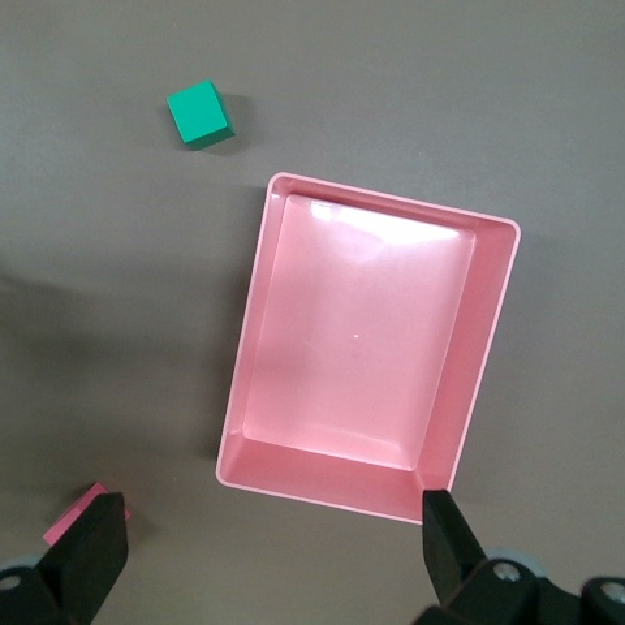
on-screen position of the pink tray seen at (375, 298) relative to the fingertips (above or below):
above
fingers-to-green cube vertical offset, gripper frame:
22.7 centimetres up
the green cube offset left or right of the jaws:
9.8 centimetres to the left
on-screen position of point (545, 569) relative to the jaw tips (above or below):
below
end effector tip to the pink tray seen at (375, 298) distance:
43.5 centimetres
